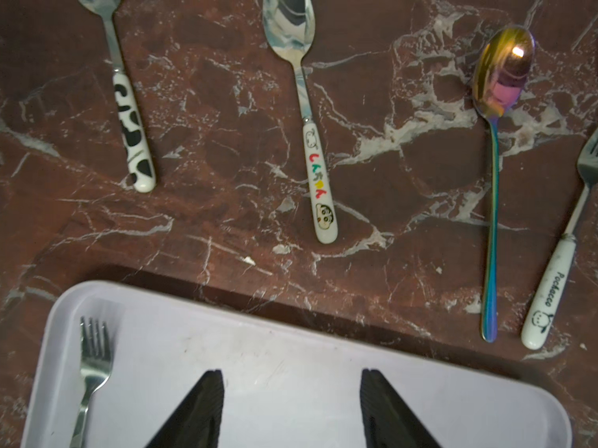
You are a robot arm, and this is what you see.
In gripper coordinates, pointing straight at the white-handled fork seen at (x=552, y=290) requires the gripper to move down.
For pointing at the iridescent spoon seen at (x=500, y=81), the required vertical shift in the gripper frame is up.
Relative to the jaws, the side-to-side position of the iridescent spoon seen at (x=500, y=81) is 146 mm to the right.
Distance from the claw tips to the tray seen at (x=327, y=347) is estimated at 112 mm.
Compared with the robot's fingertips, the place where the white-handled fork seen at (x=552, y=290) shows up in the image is higher.
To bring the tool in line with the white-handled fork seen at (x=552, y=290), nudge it right.
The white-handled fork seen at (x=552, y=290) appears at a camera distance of 194 mm.
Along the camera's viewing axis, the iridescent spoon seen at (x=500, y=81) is 187 mm out.
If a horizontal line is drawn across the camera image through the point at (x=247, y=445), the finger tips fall above it.
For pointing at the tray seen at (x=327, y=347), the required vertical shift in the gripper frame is down.
